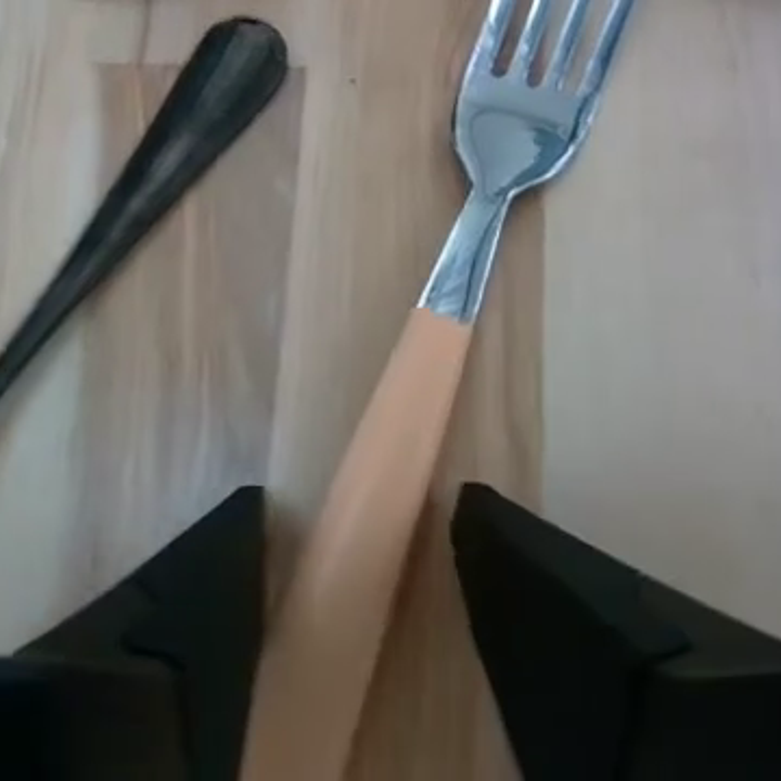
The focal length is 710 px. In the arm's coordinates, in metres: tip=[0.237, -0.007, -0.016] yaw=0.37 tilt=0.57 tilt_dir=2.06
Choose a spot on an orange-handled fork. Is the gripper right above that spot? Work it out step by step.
Orange-handled fork: pixel (389, 434)
Going straight down, the gripper lands at: (363, 519)
Error right in the image: about 0.004 m
Error up in the image: about 0.011 m
Image right, in the arm's axes = (cos(yaw), sin(yaw)) = (cos(0.37), sin(0.37)) = (0.932, 0.362)
Image up, in the arm's axes = (-sin(yaw), cos(yaw)) = (-0.362, 0.932)
Move = error right * image right + error up * image up = 0.004 * (0.932, 0.362) + 0.011 * (-0.362, 0.932) = (0.000, 0.012) m
New position = tip + move = (0.237, -0.007) + (0.000, 0.012) = (0.237, 0.005) m
Distance to move = sqrt(0.000^2 + 0.012^2) = 0.012 m
Lined up (within 0.02 m)? 0.012 < 0.02, so yes
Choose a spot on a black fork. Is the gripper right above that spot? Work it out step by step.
Black fork: pixel (50, 326)
Going straight down, the gripper lands at: (363, 519)
Error right in the image: about -0.048 m
Error up in the image: about 0.029 m
Image right, in the arm's axes = (cos(yaw), sin(yaw)) = (cos(0.37), sin(0.37)) = (0.932, 0.362)
Image up, in the arm's axes = (-sin(yaw), cos(yaw)) = (-0.362, 0.932)
Move = error right * image right + error up * image up = -0.048 * (0.932, 0.362) + 0.029 * (-0.362, 0.932) = (-0.055, 0.010) m
New position = tip + move = (0.237, -0.007) + (-0.055, 0.010) = (0.182, 0.003) m
Distance to move = sqrt((-0.055)^2 + 0.010^2) = 0.056 m
Lined up (within 0.02 m)? 0.056 >= 0.02, so no
